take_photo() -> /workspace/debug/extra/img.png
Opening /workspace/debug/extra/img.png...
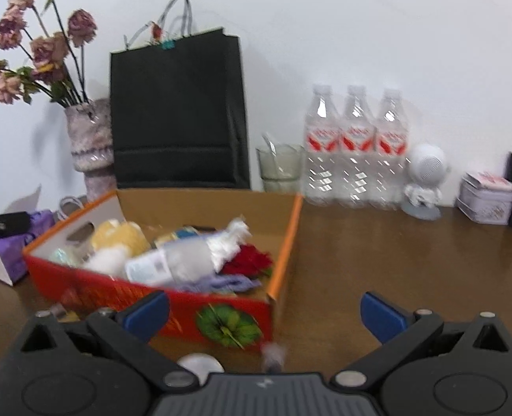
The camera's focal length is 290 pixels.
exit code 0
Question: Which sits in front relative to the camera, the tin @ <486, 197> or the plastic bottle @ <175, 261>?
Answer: The plastic bottle.

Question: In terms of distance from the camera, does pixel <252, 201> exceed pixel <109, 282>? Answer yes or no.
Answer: yes

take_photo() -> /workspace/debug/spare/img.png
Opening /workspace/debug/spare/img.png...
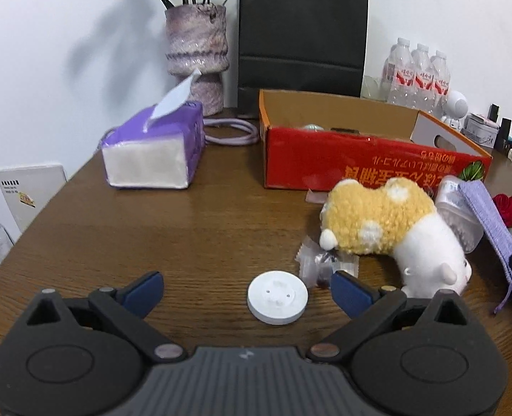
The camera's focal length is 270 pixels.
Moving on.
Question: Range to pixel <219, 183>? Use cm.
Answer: About 30.6 centimetres from the camera.

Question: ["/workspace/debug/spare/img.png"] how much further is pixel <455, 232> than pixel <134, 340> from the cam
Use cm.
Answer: 15.4 centimetres behind.

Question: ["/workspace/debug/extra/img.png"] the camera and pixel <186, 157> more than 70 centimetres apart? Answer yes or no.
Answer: no

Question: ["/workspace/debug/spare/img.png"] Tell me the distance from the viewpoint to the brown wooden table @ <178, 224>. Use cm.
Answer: Somewhere near 24.3 centimetres.

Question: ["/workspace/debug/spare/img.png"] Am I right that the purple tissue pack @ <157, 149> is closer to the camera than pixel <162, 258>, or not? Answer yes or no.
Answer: no

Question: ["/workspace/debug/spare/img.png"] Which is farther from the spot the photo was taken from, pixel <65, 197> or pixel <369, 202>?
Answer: Pixel <65, 197> is the more distant one.

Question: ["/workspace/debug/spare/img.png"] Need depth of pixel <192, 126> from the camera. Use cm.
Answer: Somewhere near 30.0 centimetres.

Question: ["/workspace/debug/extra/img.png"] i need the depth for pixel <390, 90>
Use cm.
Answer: 45.2 centimetres from the camera.

